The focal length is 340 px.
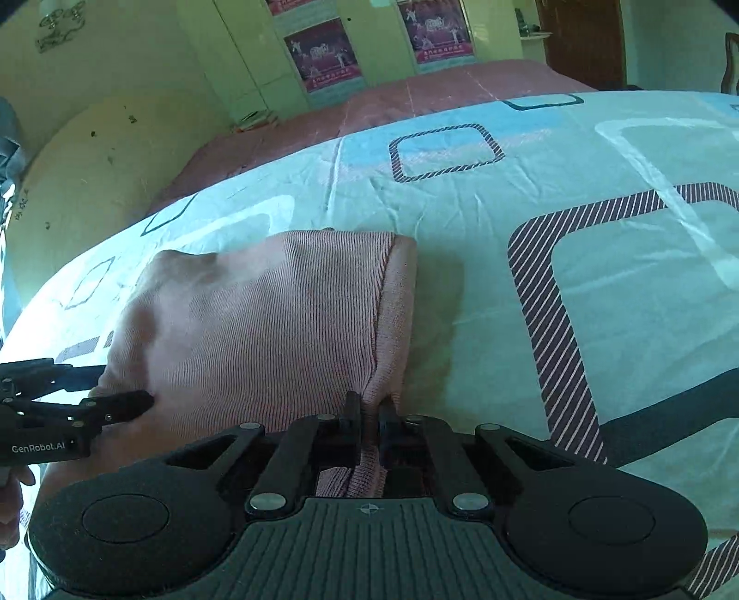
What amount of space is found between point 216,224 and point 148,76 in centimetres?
178.2

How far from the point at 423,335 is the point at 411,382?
29 millimetres

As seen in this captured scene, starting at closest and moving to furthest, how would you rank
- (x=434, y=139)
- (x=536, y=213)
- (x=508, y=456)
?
(x=508, y=456) < (x=536, y=213) < (x=434, y=139)

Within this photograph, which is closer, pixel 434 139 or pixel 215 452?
pixel 215 452

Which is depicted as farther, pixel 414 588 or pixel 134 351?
pixel 134 351

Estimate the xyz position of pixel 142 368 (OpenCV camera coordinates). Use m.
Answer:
(-0.144, 0.031, 0.182)

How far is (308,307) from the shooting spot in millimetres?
167

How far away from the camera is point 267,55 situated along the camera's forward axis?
66.54 inches

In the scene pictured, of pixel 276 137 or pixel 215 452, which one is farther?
pixel 276 137

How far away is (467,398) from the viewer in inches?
6.25

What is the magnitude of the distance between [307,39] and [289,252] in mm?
2276

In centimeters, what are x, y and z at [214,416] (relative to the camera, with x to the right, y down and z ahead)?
(-7.6, 4.7, 15.3)

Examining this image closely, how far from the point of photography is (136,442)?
148mm

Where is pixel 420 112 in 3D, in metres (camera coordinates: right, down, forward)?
(0.170, -0.691, 0.998)

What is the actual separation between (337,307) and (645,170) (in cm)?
28.4

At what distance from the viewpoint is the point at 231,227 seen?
344 millimetres

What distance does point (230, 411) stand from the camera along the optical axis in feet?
0.50

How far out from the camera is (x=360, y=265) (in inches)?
6.82

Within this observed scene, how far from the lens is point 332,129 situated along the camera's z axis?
4.210 ft

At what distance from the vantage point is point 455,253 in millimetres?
219

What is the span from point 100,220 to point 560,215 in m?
1.49

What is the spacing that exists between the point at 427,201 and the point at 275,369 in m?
0.18

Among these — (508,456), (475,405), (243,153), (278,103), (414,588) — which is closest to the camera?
(414,588)
